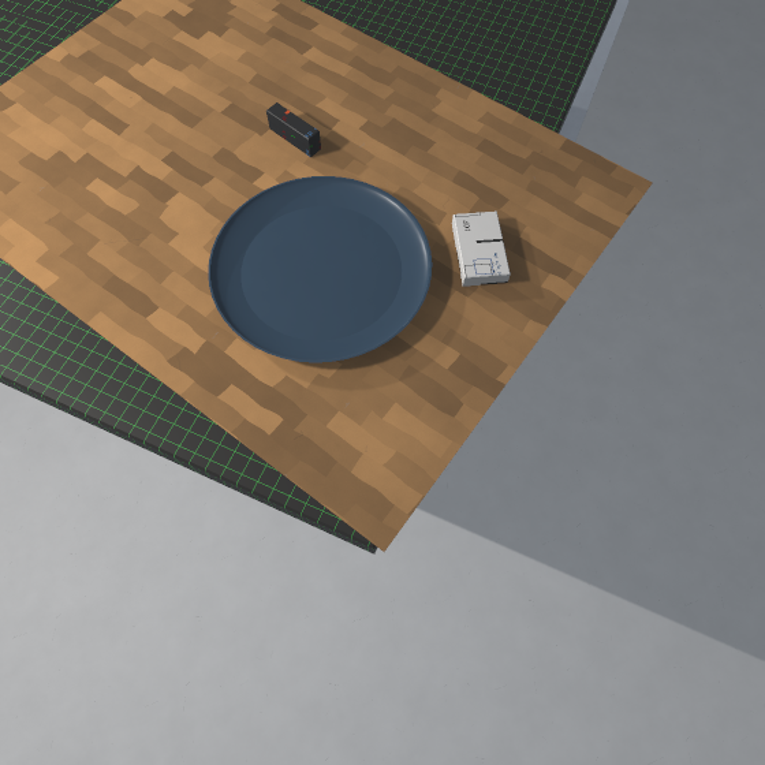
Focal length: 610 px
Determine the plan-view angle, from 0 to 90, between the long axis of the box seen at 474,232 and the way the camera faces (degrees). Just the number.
6

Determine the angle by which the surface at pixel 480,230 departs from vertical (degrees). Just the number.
90

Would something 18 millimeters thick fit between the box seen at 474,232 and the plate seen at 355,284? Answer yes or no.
yes

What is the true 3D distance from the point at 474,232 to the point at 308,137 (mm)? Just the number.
187

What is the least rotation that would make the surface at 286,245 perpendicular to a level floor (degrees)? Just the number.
90

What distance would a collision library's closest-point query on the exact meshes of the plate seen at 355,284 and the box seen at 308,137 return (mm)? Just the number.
37

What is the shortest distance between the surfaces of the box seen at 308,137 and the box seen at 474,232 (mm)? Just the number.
156

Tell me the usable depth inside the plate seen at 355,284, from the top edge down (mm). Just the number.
11

